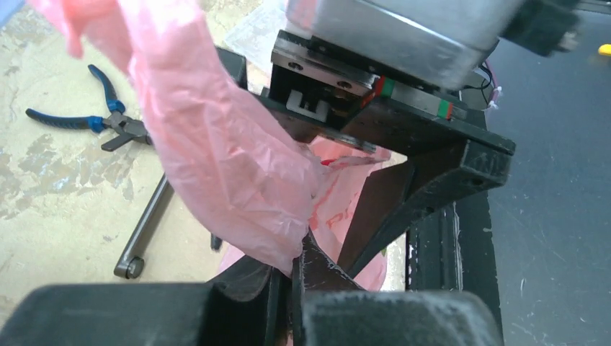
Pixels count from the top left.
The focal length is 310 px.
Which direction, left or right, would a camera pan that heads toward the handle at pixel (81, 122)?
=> Left
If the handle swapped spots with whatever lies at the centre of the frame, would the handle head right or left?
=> Right
